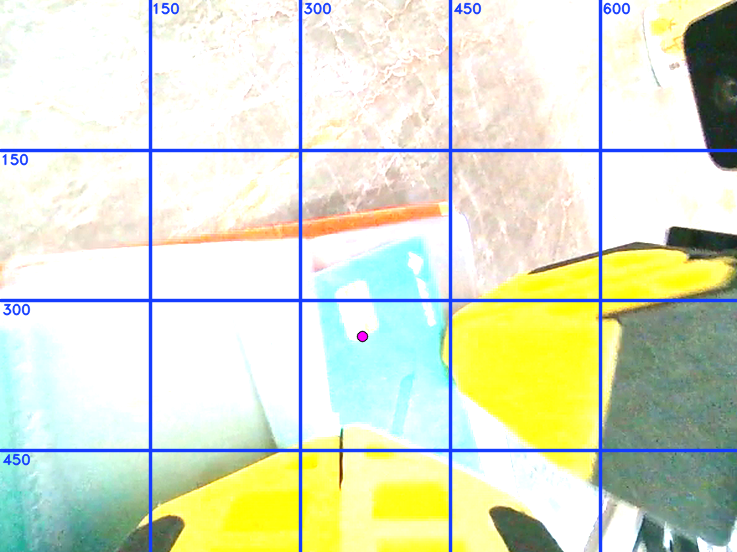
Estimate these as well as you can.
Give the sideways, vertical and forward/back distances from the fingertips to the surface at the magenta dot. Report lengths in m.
0.003 m right; 0.014 m up; 0.020 m forward
